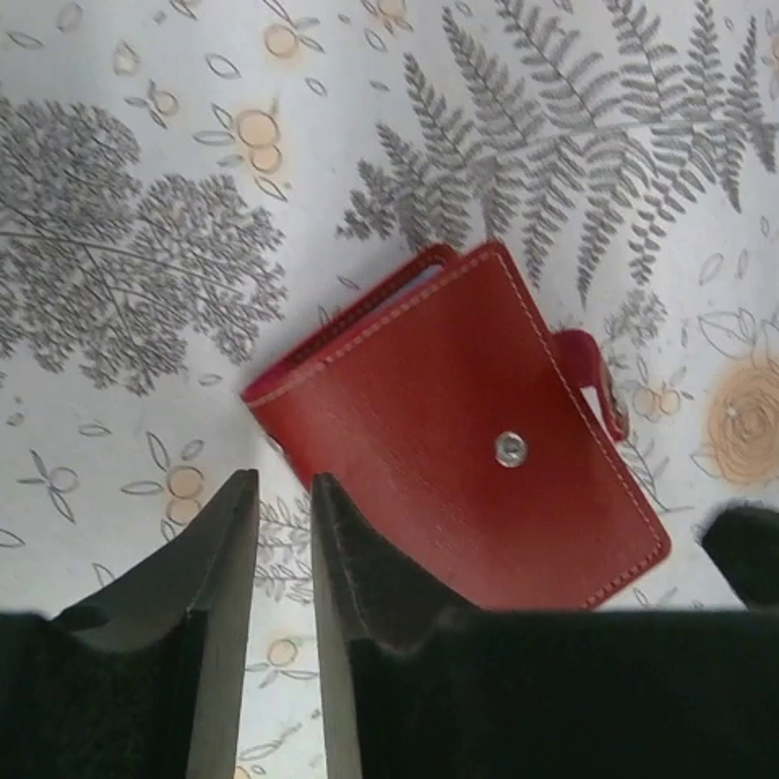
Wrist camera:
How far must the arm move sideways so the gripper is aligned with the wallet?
Right by 3.5 centimetres.
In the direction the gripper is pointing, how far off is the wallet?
About 3.5 centimetres.
